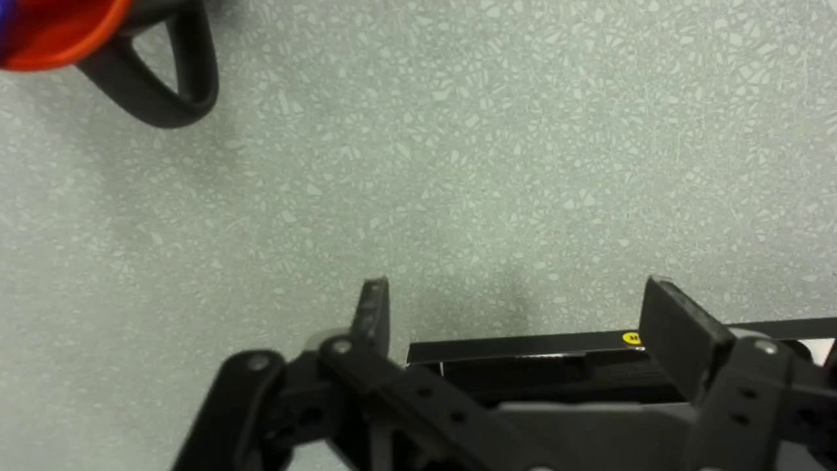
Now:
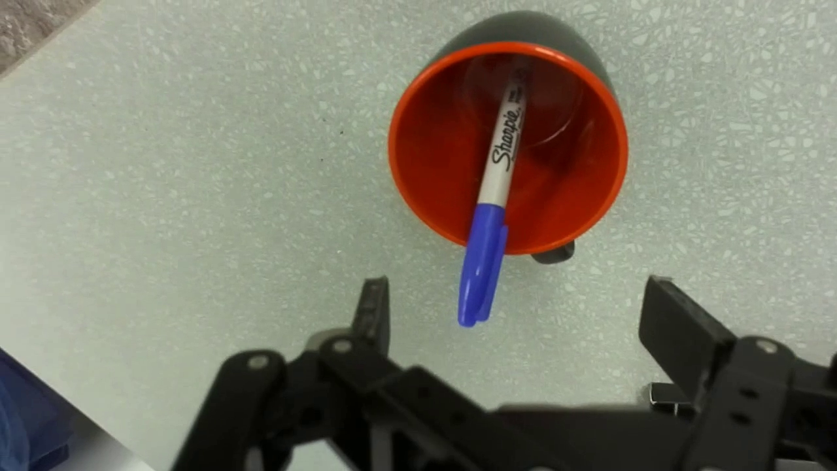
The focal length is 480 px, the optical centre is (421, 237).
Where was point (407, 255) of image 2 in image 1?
[66, 180]
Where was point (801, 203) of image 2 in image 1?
[519, 79]
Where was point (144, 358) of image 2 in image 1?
out of view
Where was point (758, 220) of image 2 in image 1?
[478, 106]
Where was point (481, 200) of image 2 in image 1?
out of view
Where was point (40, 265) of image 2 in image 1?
out of view
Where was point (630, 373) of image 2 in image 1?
hidden
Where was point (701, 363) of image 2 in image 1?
on the gripper
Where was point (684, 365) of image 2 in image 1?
on the gripper
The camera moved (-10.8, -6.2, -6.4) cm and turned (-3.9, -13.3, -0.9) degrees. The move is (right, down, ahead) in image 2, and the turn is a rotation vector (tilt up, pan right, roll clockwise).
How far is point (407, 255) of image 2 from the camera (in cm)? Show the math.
Same point in image 1: (66, 180)
Lens distortion: small
Without the rotation = (66, 180) rotated by (3.9, 13.3, 0.9) degrees = (214, 152)
Shift in x = 214 - 407 = -193 px
Pixels from centre = 214 - 421 = -207 px
Depth = (focal length * move right - pixels from centre * move ahead) / shift = (480 * (-10.8) - (-207) * (-6.4)) / (-193) = (-5184 - 1324.8) / (-193) = -6508.8 / (-193) = 33.7 cm
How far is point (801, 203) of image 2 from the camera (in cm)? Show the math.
Same point in image 1: (519, 79)
Lens distortion: small
Without the rotation = (519, 79) rotated by (3.9, 13.3, 0.9) degrees = (651, 30)
Shift in y = 30 - 203 = -173 px
Pixels from centre = 30 - 237 = -207 px
Depth = (focal length * move down - pixels from centre * move ahead) / shift = (480 * (-6.2) - (-207) * (-6.4)) / (-173) = (-2976 - 1324.8) / (-173) = -4300.8 / (-173) = 24.9 cm
